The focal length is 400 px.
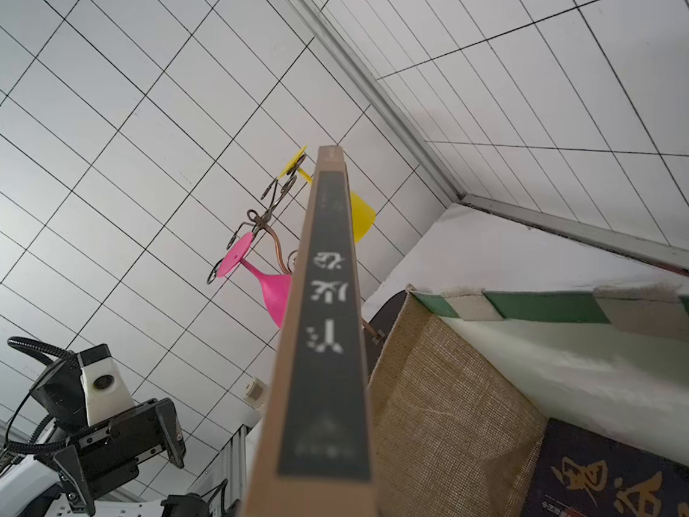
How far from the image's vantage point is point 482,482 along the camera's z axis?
39.0cm

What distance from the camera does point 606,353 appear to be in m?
0.261

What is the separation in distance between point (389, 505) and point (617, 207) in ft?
1.448

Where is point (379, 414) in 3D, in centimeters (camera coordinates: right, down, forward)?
(2.8, 12.3, 34.2)

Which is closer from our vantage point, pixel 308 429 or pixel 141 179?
pixel 308 429

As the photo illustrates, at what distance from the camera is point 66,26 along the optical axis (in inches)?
26.95

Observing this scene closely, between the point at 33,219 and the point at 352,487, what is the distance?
920 mm

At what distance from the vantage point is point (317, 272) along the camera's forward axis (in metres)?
0.097

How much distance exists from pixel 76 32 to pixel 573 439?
36.60 inches

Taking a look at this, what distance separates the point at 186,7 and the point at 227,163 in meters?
0.270

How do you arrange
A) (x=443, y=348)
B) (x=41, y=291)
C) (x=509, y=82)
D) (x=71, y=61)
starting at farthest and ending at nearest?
(x=41, y=291), (x=71, y=61), (x=509, y=82), (x=443, y=348)

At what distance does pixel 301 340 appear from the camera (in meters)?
0.077

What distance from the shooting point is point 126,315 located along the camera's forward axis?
0.832 m

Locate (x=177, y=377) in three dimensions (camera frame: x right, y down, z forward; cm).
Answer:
(-38.9, 25.5, 89.8)

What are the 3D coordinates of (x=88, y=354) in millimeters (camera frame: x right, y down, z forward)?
(-286, 100, 427)

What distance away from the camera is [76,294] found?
793mm

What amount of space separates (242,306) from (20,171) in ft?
1.609

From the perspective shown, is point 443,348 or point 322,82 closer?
point 443,348

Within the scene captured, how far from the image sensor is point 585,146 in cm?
49.0

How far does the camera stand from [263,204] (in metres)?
0.857

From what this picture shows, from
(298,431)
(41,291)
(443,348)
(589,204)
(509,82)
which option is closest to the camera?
(298,431)

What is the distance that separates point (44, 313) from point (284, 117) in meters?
0.624

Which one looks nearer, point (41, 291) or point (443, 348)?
point (443, 348)
